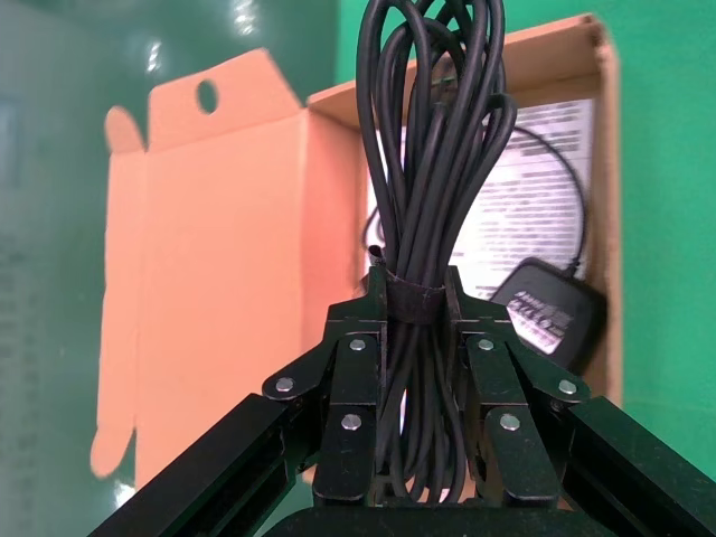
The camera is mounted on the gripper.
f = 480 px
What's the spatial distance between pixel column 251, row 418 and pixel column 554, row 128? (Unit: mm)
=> Looks like 223 mm.
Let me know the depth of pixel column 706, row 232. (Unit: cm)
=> It's roughly 21.3 cm from the lens.
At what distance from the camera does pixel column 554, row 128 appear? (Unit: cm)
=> About 24.9 cm from the camera.
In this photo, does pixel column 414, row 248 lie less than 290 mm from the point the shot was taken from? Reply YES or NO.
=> YES.
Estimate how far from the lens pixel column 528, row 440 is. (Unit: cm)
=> Looks like 8.8 cm.
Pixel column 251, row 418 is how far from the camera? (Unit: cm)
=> Somewhere near 9.8 cm.
